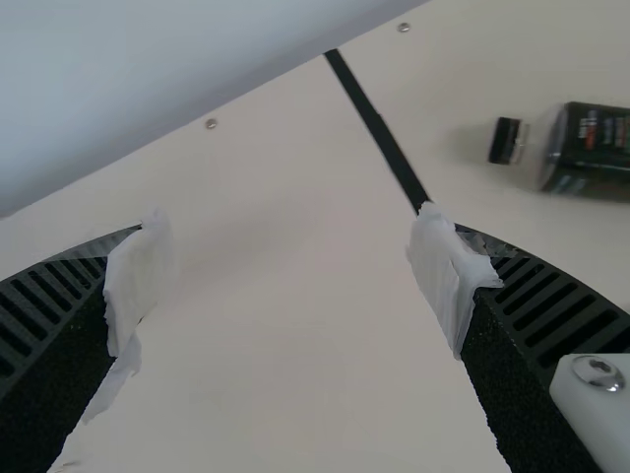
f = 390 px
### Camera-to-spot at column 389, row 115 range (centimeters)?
Approximately 42.0 cm.

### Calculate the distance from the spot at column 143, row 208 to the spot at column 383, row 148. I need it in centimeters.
Approximately 28.5 cm.

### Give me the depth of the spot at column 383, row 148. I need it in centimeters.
Approximately 40.8 cm.

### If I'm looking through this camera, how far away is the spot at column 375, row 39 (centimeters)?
Approximately 45.9 cm.

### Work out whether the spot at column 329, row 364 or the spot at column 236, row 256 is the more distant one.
The spot at column 236, row 256.

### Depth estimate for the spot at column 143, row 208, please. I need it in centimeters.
Approximately 45.5 cm.

